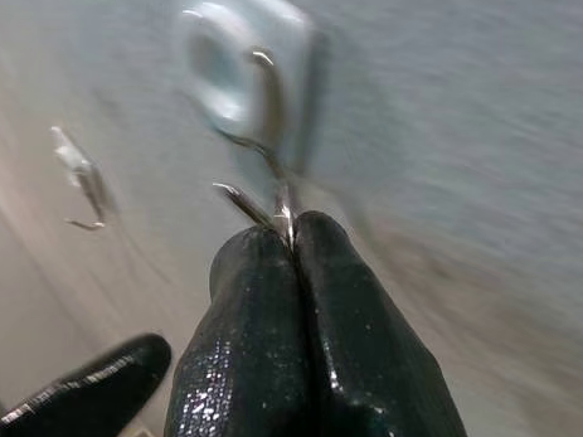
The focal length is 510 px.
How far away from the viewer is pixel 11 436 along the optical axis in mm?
171

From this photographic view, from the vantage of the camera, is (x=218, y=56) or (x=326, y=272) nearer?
(x=326, y=272)

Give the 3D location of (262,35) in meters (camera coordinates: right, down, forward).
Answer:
(-0.006, -0.038, 0.106)

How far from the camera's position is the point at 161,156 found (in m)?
0.20

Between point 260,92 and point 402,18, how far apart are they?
0.04m

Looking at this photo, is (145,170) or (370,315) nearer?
(370,315)

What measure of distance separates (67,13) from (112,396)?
14.6cm

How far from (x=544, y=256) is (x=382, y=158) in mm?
35

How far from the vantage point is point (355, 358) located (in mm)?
61

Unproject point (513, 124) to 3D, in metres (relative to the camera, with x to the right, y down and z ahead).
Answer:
(0.034, -0.014, 0.079)

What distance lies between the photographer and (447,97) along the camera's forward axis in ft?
0.28

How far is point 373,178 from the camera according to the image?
11.1 centimetres

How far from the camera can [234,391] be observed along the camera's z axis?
2.22 inches

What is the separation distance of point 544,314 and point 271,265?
0.175 feet

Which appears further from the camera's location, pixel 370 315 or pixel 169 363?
pixel 169 363

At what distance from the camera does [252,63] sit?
10.8 centimetres

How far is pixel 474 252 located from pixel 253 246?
0.143ft

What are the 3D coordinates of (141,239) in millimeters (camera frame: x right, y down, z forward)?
(-90, 13, 300)

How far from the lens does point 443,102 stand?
3.41 inches

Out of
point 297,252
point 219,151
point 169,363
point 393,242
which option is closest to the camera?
point 297,252

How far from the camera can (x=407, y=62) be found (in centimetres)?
8.7

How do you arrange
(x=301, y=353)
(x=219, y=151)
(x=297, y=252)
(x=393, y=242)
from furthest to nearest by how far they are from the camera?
(x=219, y=151) > (x=393, y=242) > (x=297, y=252) > (x=301, y=353)
